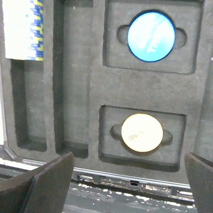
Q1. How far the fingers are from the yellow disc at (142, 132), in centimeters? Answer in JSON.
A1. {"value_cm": 8.0}

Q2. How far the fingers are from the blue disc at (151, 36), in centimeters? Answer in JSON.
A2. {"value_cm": 12.4}

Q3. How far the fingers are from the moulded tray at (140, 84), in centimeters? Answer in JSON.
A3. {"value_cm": 7.7}

